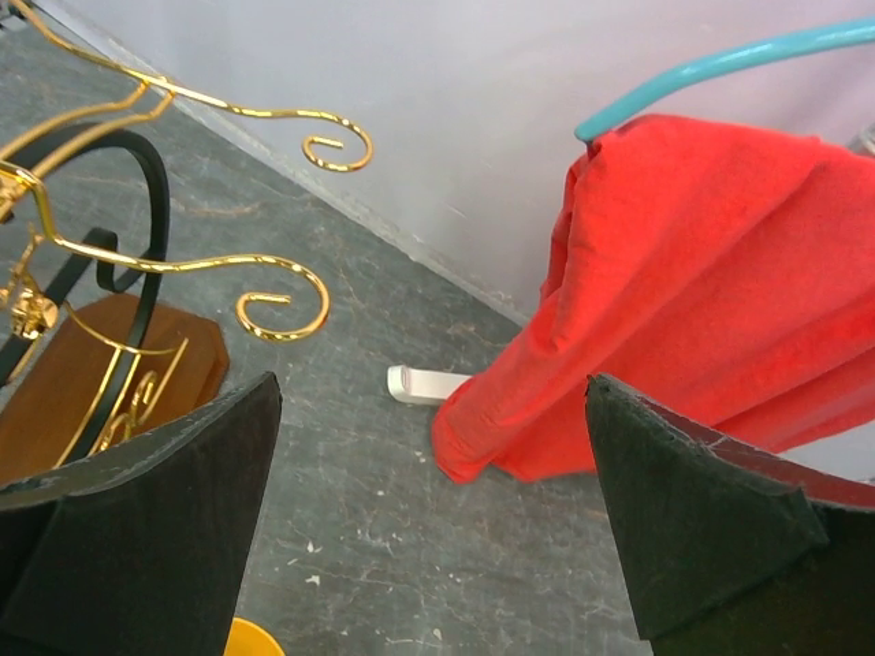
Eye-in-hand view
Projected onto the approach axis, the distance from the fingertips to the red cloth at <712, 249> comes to 0.125 m.
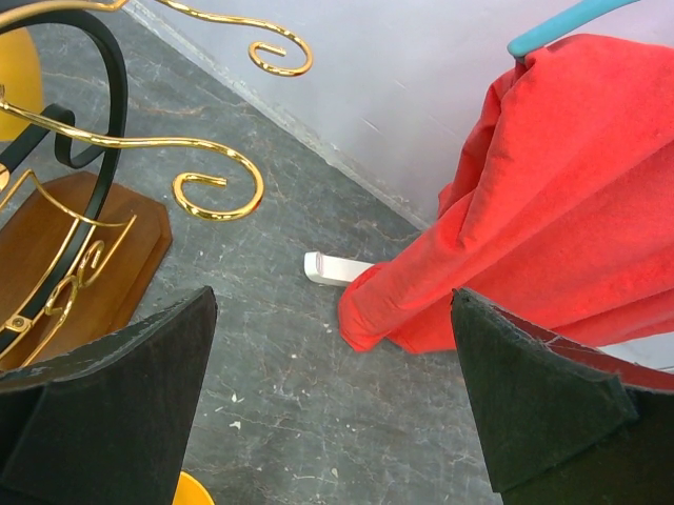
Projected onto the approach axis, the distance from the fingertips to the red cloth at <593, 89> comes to 0.107 m.
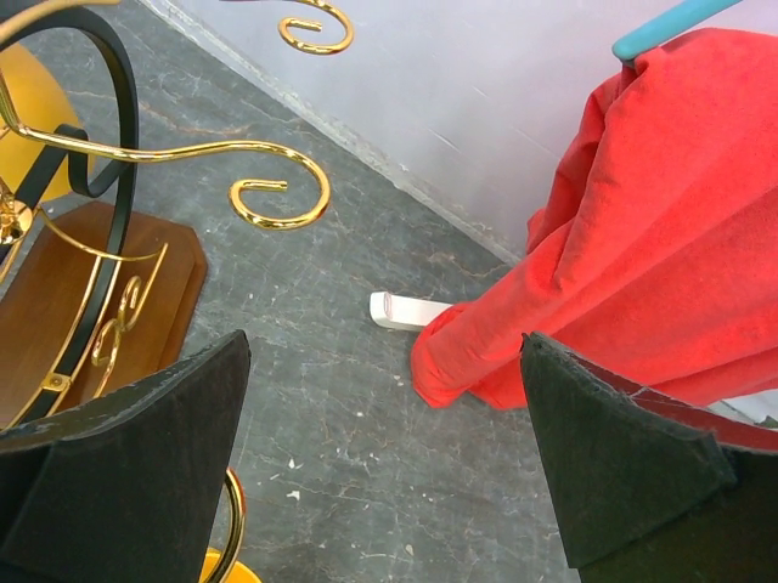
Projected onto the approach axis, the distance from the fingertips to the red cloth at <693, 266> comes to 0.110 m.
